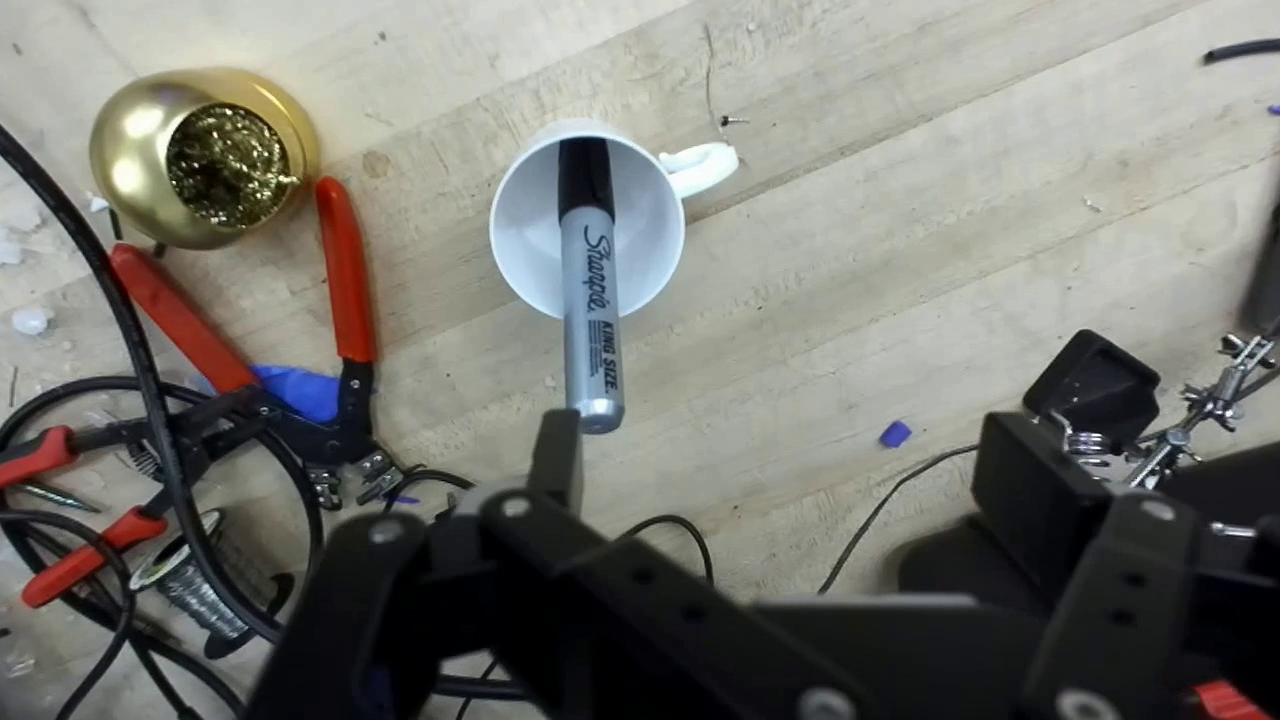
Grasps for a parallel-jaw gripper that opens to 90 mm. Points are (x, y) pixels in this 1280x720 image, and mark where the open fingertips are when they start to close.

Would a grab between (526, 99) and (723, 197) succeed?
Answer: Yes

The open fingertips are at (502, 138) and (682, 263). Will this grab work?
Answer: Yes

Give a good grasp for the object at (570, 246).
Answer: [[486, 154], [682, 279]]

